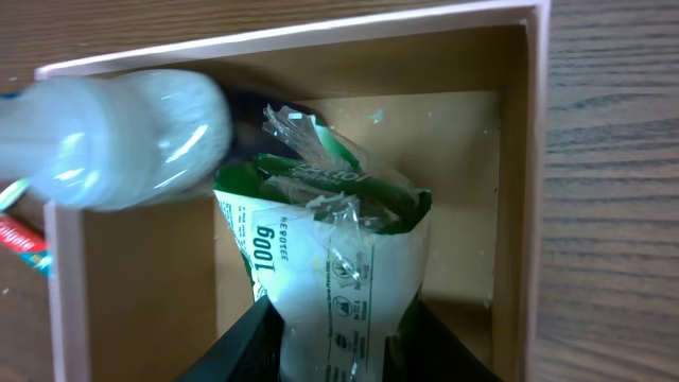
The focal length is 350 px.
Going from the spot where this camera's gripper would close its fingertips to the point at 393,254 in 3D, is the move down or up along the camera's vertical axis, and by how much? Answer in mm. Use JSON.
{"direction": "up", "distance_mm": 22}

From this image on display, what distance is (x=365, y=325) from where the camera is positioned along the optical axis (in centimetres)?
7.4

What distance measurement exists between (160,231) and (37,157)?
0.375 ft

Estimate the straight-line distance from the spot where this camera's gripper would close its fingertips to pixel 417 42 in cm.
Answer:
8.2

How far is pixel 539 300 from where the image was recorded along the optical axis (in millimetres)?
175

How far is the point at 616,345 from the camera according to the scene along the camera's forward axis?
16.4cm

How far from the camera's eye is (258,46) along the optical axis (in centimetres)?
10.8

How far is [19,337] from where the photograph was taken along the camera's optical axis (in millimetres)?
342

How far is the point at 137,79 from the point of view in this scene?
0.116 metres

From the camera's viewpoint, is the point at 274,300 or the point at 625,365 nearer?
the point at 274,300

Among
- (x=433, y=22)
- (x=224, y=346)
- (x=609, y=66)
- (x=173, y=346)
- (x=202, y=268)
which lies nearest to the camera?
(x=224, y=346)

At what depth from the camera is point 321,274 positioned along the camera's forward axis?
0.074 meters

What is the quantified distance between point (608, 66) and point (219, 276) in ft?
0.843

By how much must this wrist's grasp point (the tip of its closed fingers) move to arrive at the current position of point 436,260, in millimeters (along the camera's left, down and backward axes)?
(-56, 5, -98)

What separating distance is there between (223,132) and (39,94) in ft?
0.168

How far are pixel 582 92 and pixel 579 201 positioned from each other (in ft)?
0.170

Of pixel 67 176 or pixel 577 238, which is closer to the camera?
pixel 67 176

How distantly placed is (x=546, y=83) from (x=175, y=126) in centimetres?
16.8

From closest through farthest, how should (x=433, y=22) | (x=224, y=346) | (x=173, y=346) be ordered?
1. (x=224, y=346)
2. (x=433, y=22)
3. (x=173, y=346)

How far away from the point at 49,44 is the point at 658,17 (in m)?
0.420

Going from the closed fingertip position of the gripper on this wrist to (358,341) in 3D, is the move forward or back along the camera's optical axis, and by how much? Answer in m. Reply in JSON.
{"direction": "back", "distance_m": 0.019}

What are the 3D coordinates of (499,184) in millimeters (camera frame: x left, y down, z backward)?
(-84, -3, -178)

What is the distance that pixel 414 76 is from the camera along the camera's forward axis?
147 millimetres

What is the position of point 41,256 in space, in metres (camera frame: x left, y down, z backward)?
(0.253, 0.057, -0.293)

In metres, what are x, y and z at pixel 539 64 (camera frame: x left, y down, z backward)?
(-0.049, -0.031, -0.083)

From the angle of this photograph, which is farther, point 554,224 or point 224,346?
point 554,224

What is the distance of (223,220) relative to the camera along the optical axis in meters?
0.241
